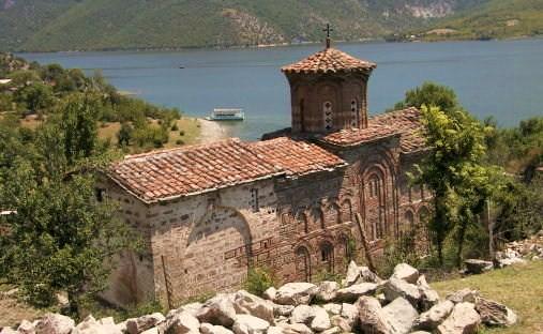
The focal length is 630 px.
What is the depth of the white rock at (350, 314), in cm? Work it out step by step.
Edges: (351, 303), (351, 326)
Physical size ~ 33.6 cm
Apparent size = 326 - 303 = 23 px
Depth = focal length * physical size / apparent size = 630 * 33.6 / 23 = 920.3 cm
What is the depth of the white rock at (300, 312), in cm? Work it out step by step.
Edges: (290, 313), (313, 313)
Physical size ~ 33.7 cm
Apparent size = 313 - 290 = 23 px
Depth = focal length * physical size / apparent size = 630 * 33.7 / 23 = 923.1 cm
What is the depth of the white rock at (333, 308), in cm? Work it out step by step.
Edges: (322, 306), (341, 308)
Physical size ~ 29.5 cm
Apparent size = sqrt((341 - 322)**2 + (308 - 306)**2) = 19 px
Depth = focal length * physical size / apparent size = 630 * 29.5 / 19 = 978.2 cm
